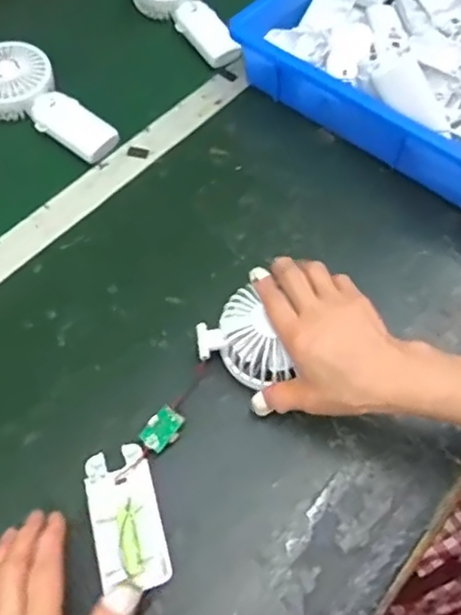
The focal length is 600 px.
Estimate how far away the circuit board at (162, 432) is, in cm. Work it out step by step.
Opposite edges: (176, 410), (147, 449)
Real size ≈ 3.7 cm
Size in the image = √((176 - 147)² + (449 - 410)²) = 49 px
Distance from the camera = focal length × real size / size in the image = 600 × 3.7 / 49 = 45.3 cm
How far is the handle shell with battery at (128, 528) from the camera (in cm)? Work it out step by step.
Opposite edges: (122, 445), (148, 590)
Real size ≈ 10.4 cm
Size in the image = √((148 - 122)² + (590 - 445)²) = 147 px
Distance from the camera = focal length × real size / size in the image = 600 × 10.4 / 147 = 42.4 cm
